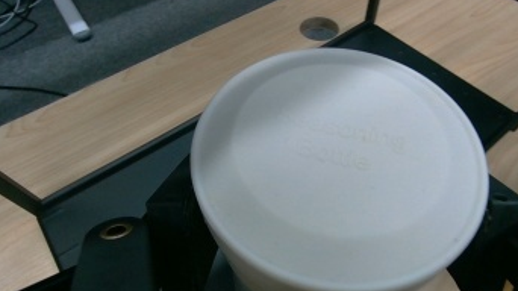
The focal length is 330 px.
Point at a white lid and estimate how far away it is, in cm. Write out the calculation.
Pixel: (338, 167)
Edge pixels: (196, 136), (484, 208)
Span in pixels = sqrt((484 - 196)^2 + (208 - 136)^2) = 297 px
Physical span: about 6.2 cm
Depth = focal length * physical span / span in pixels = 330 * 6.2 / 297 = 6.9 cm
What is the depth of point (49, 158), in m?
0.303
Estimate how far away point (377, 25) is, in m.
0.419
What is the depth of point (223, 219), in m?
0.062
